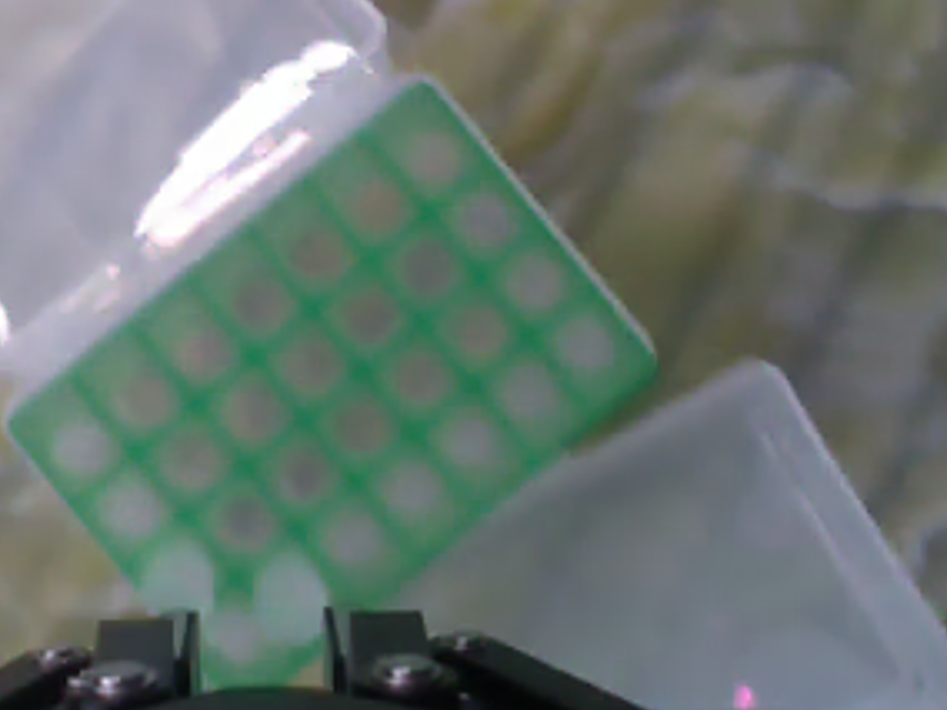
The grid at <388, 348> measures 8 centimeters across.
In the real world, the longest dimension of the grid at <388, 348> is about 12 centimeters.
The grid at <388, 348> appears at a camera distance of 33 centimeters.
